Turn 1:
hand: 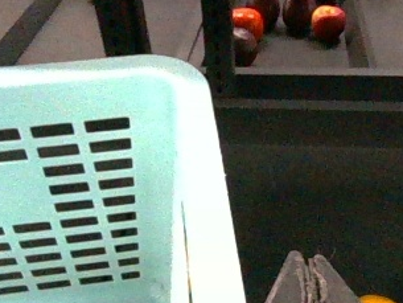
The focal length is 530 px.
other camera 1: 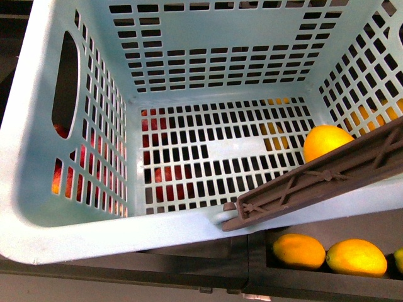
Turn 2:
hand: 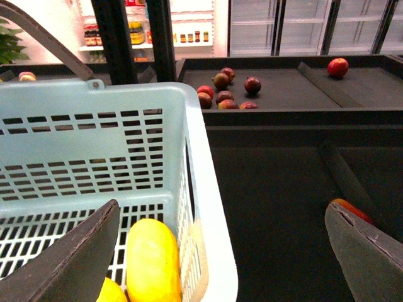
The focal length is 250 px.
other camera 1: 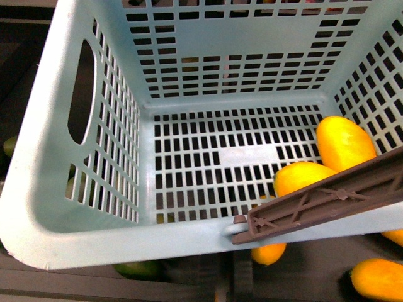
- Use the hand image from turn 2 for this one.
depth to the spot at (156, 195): 39 centimetres
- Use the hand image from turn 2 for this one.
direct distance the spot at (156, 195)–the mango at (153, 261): 14 centimetres
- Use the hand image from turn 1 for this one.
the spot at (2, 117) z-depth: 30 centimetres
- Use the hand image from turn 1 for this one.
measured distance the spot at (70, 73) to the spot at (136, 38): 56 centimetres
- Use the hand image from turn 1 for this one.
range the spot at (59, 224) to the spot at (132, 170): 7 centimetres
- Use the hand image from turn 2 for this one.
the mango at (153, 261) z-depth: 26 centimetres
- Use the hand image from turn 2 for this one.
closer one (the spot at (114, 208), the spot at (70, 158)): the spot at (114, 208)
